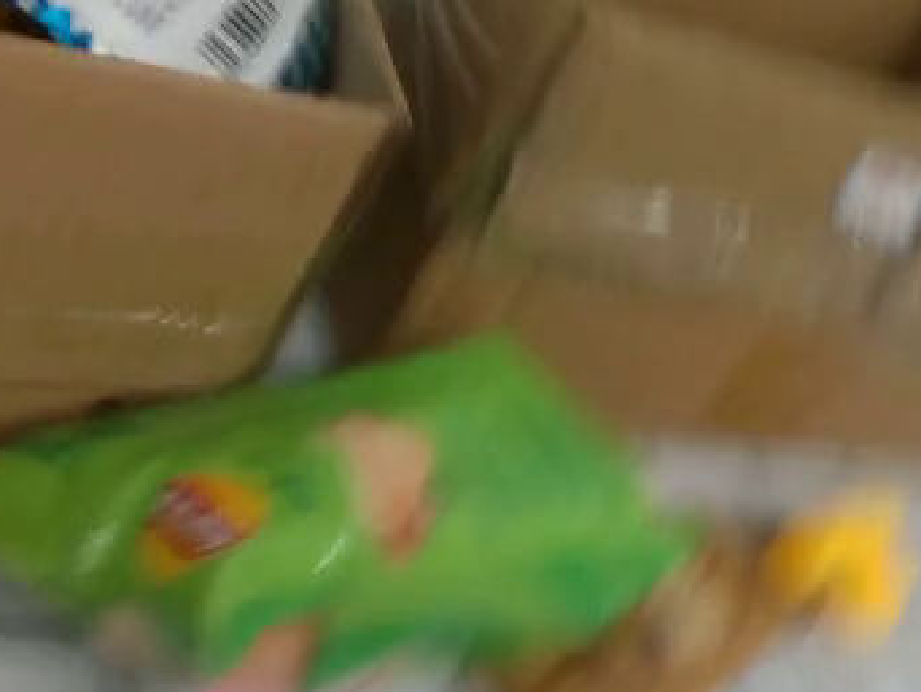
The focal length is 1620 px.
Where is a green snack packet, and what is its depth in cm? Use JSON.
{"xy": [424, 502], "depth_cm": 41.6}
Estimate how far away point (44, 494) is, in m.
0.412
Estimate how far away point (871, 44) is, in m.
0.715
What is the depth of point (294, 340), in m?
0.553
